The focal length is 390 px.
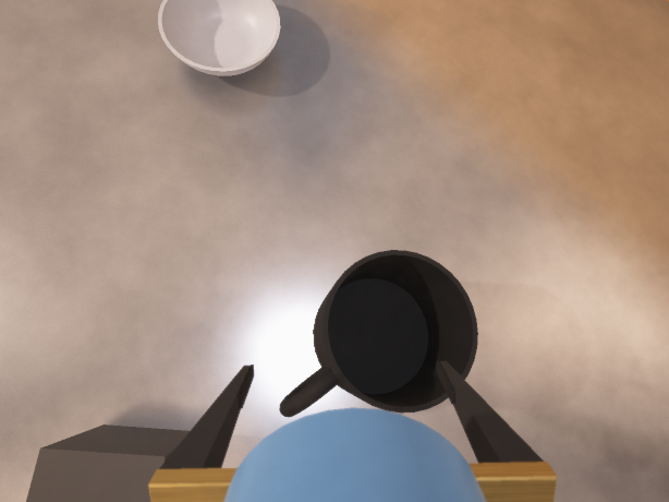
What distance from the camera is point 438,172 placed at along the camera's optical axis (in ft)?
1.09

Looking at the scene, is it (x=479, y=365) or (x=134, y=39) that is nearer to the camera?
(x=479, y=365)

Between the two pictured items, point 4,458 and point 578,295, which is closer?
point 4,458

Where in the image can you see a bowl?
(219, 28)

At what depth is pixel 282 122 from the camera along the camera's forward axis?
328 millimetres

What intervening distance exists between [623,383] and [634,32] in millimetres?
355

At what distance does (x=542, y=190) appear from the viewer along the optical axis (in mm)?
341

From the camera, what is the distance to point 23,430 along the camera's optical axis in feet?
0.81

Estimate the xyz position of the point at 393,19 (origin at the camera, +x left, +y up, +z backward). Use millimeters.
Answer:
(-56, 219, -370)

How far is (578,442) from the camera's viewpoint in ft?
0.95

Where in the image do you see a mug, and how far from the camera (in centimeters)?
(390,334), 28.8 centimeters

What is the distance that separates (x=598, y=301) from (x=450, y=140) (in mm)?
181

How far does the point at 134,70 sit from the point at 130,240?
0.481 feet

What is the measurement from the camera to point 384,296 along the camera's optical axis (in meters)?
0.29

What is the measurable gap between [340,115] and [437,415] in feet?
0.82

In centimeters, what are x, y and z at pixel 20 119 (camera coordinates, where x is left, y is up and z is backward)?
(24.1, 10.1, -30.1)

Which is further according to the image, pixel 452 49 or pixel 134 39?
pixel 452 49

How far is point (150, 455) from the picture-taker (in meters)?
0.19

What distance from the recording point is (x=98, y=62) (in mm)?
321
